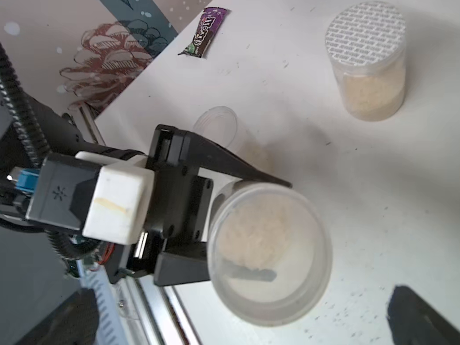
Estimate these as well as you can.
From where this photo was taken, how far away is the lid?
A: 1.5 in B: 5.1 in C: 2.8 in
B: 5.1 in
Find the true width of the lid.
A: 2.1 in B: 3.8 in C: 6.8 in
A: 2.1 in
